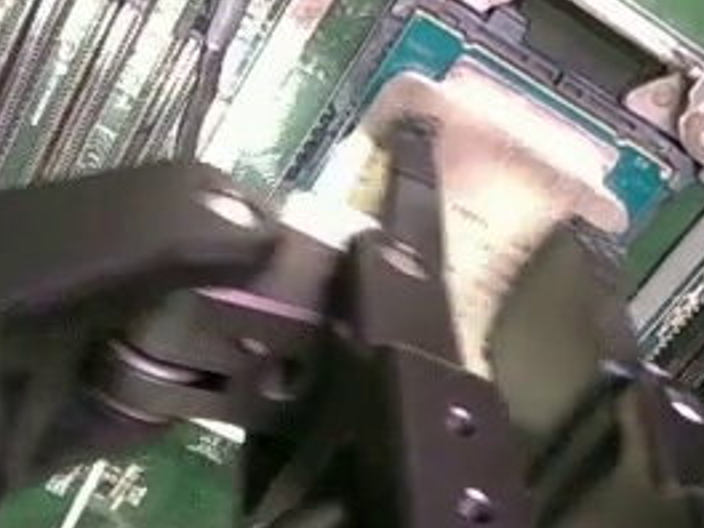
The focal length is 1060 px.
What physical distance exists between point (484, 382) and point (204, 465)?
0.358 ft

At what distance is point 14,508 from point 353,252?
4.68 inches

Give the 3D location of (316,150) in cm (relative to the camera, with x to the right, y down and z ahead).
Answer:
(-0.5, -1.7, 15.8)

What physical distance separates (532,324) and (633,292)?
0.032 metres

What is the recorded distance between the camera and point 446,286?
0.113m

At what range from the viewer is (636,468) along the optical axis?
108 millimetres

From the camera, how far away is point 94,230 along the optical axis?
0.097 meters

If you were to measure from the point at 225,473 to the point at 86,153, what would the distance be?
66 mm

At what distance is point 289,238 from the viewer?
0.381 feet

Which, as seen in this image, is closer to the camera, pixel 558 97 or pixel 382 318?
pixel 382 318

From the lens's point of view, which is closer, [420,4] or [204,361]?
[204,361]

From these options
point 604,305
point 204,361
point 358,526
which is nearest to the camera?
point 358,526

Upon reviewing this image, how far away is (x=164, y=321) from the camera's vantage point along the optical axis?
0.339 ft

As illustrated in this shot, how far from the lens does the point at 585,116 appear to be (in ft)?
0.500

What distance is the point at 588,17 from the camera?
14.9 cm

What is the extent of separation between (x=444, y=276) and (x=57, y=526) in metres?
0.121

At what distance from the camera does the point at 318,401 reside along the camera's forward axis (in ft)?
0.343

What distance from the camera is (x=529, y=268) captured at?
0.155 meters

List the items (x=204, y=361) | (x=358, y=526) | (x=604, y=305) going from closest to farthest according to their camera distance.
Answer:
(x=358, y=526) → (x=204, y=361) → (x=604, y=305)

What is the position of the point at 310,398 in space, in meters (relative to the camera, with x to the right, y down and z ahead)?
(-0.004, 0.014, 0.108)

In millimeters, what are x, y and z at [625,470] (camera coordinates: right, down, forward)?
(29, 22, 109)

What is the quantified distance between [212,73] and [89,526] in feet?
0.314

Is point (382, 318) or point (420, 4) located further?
point (420, 4)
